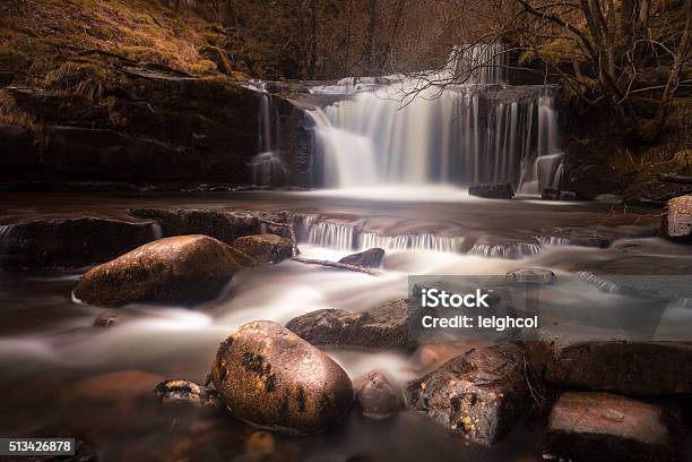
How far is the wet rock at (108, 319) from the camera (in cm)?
389.1
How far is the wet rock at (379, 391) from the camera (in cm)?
264.6
